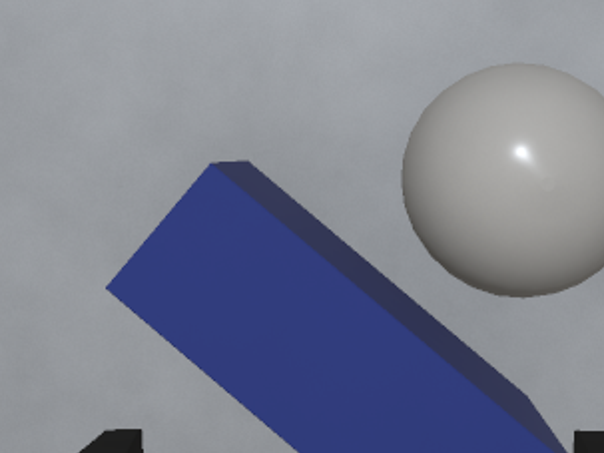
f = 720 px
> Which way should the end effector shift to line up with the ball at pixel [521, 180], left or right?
The ball at pixel [521, 180] lies to the gripper's right.
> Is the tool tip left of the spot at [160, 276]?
no
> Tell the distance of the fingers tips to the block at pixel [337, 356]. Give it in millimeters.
Right now, the block at pixel [337, 356] is 56 millimeters from the gripper tips.
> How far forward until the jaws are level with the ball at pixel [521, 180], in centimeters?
Only counting the approach direction, the ball at pixel [521, 180] is forward of the fingertip plane by 5.9 centimeters.
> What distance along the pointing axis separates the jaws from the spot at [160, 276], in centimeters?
In the pointing direction, the distance still to close between the jaws and the spot at [160, 276] is 5.8 centimeters.
